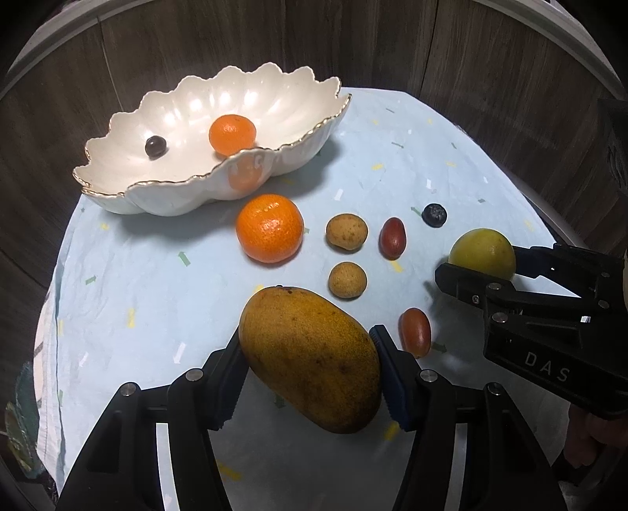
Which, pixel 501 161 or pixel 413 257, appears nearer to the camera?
pixel 413 257

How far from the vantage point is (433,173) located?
0.713 ft

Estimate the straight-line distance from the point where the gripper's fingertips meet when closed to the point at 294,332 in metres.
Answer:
0.042

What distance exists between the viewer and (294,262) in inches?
6.42

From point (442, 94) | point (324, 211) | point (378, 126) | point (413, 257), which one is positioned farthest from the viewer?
point (442, 94)

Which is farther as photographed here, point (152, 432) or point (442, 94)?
point (442, 94)

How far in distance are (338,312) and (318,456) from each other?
0.264 feet

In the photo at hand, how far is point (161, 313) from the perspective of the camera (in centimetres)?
14.0

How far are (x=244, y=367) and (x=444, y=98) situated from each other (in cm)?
52.2

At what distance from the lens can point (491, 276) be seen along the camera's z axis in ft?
0.325

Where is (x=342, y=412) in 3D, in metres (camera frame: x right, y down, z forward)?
(0.012, 0.056, 0.081)

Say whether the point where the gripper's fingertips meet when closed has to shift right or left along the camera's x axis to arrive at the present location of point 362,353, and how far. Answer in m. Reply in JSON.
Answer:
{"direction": "right", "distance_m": 0.021}

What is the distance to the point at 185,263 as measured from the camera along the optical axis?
161 millimetres

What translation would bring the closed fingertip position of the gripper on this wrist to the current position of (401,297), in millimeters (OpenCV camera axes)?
(60, -15, 18)

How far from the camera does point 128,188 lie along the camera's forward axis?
10.4 cm

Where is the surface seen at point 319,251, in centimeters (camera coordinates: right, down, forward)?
(0.7, -1.1, 16.7)

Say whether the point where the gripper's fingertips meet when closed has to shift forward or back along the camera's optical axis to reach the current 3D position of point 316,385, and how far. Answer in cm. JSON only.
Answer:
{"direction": "back", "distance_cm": 4.6}

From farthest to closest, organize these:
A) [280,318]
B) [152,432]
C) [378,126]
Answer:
[378,126]
[280,318]
[152,432]

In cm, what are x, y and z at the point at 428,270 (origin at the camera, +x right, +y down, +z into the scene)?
(8.5, 0.2, 15.9)

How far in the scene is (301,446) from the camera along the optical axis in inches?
4.00

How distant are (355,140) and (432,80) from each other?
11.43 inches

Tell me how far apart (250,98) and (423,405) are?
0.362 m

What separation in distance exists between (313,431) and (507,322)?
0.347 feet

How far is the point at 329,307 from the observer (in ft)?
0.332

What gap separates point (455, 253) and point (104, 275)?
268 millimetres

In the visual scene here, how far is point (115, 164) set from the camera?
18.4cm
